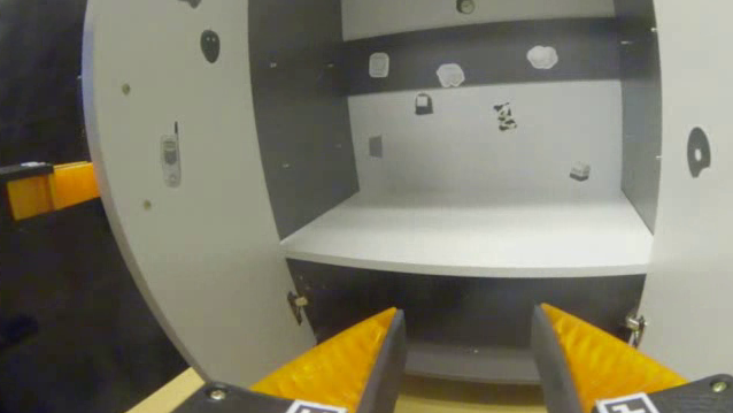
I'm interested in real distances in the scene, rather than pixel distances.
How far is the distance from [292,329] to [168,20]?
17.53 inches

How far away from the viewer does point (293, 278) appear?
49.6cm

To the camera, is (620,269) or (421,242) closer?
(620,269)

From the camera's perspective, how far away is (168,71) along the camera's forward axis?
1.019ft

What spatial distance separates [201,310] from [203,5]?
0.366 meters

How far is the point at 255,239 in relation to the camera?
1.427 feet

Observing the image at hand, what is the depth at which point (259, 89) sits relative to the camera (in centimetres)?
44.4

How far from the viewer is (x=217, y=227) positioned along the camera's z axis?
15.02 inches

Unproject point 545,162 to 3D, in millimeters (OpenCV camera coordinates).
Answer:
(290, -78, 547)

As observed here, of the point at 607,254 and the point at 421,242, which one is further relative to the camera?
the point at 421,242

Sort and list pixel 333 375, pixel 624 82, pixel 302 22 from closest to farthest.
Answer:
pixel 333 375, pixel 624 82, pixel 302 22

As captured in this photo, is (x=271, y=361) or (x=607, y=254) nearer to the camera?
(x=607, y=254)

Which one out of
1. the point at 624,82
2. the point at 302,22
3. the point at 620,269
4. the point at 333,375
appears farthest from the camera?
the point at 302,22

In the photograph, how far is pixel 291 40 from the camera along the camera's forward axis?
483 millimetres

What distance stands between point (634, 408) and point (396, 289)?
0.603 metres

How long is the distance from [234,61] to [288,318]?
14.55 inches

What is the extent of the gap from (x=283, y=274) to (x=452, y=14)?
0.511m

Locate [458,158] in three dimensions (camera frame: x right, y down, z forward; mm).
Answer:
(157, -93, 607)

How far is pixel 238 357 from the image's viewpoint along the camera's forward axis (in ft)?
1.290

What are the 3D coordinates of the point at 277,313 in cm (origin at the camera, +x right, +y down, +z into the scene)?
(-12.3, 15.8, 45.9)

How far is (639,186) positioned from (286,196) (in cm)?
48.5

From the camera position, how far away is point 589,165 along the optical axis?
51.2 cm

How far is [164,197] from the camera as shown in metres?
0.325
